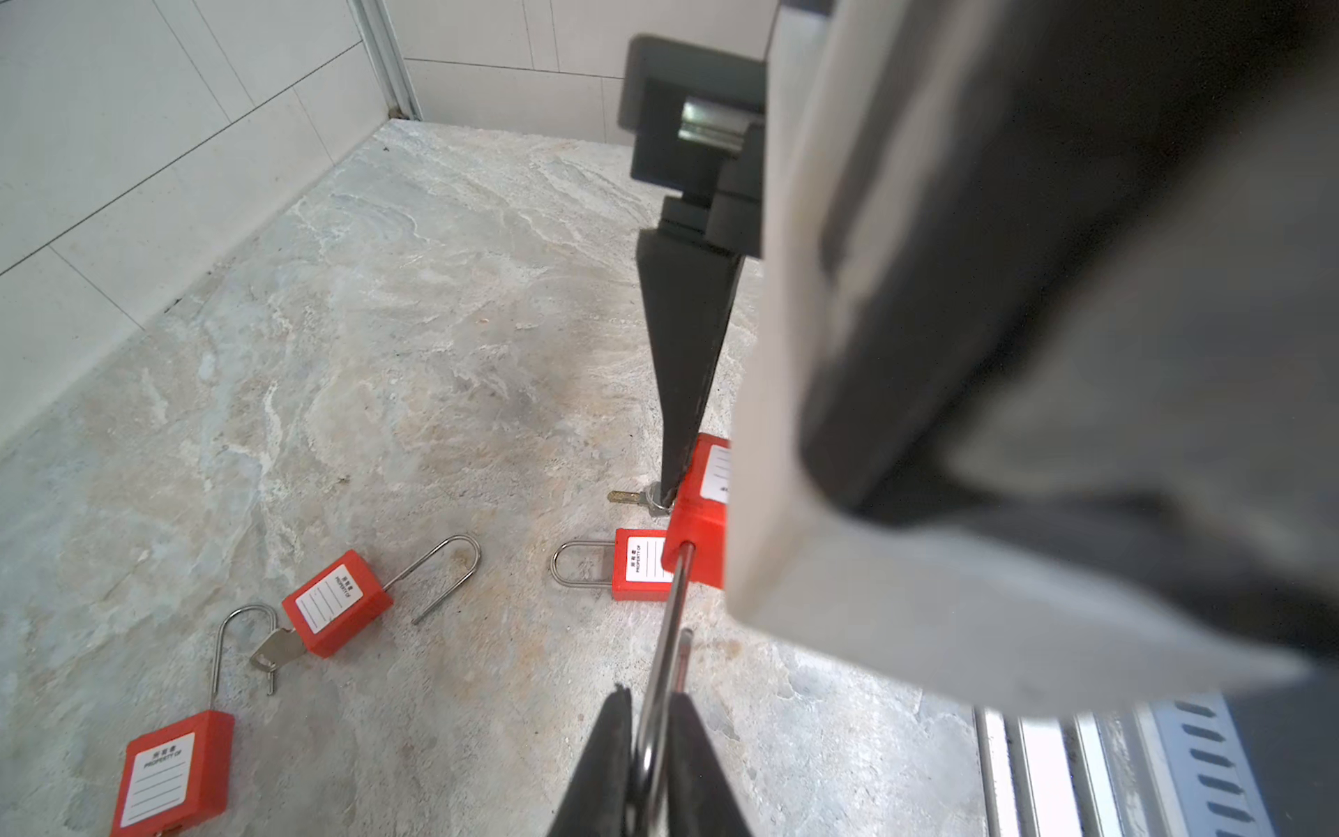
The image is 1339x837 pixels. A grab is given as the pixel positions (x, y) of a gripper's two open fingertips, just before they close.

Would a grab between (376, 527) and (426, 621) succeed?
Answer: No

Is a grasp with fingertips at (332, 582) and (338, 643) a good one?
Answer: No

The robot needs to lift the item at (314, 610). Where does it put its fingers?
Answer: [[312, 564], [365, 660]]

